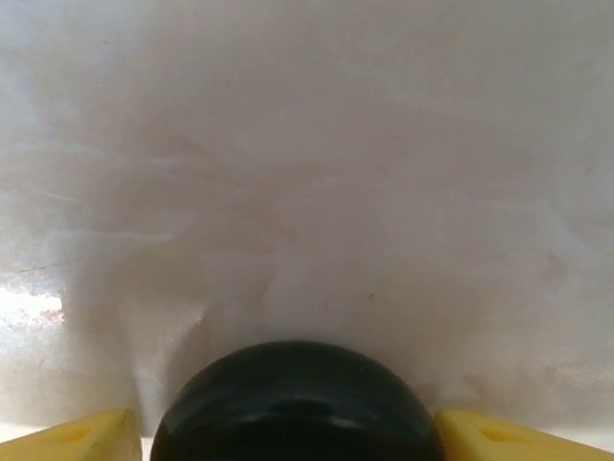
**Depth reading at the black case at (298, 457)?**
0.072 metres

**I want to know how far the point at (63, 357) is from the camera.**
0.088 metres

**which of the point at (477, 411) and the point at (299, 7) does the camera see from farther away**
the point at (477, 411)

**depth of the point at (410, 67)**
0.073 metres

